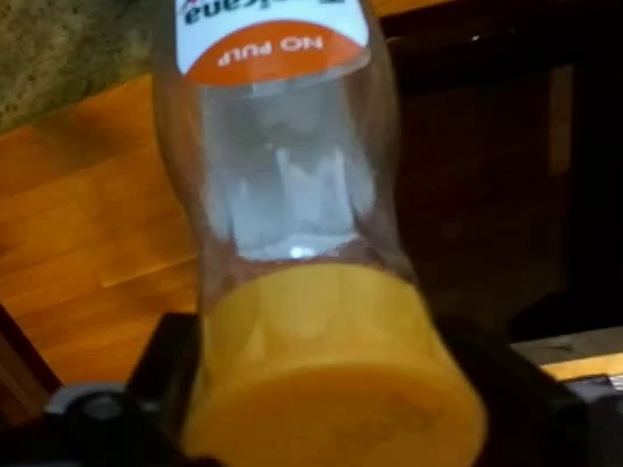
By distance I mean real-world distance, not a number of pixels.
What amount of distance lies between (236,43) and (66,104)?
0.632 feet

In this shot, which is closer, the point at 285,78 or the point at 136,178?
the point at 285,78

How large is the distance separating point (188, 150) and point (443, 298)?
1527 mm

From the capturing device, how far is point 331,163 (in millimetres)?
147

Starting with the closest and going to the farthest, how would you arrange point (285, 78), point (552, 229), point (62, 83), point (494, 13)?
point (285, 78) → point (62, 83) → point (494, 13) → point (552, 229)

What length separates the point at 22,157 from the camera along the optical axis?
1435mm

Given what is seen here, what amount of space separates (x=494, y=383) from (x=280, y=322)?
52 millimetres

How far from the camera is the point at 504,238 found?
1.579 m

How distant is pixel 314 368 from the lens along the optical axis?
12.3cm

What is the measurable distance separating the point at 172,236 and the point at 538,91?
66.9cm

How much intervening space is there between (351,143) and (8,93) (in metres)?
0.215

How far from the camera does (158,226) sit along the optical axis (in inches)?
61.76

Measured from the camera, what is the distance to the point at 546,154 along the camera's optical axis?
4.887ft

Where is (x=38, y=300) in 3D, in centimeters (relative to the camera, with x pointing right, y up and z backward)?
(-54.8, -13.5, -163.8)

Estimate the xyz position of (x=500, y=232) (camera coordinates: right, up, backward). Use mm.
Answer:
(321, -1, -1573)

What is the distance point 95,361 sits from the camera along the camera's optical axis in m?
1.765

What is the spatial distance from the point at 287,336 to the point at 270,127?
0.041m

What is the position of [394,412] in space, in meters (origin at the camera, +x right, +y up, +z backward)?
(0.012, -0.027, -0.131)

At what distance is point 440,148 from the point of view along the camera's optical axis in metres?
1.469

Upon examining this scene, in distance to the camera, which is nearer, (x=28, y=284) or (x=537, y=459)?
(x=537, y=459)

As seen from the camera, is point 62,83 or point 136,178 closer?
point 62,83

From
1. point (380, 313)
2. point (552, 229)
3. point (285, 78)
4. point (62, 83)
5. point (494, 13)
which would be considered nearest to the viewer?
point (380, 313)

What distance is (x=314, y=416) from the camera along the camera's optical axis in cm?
12.9
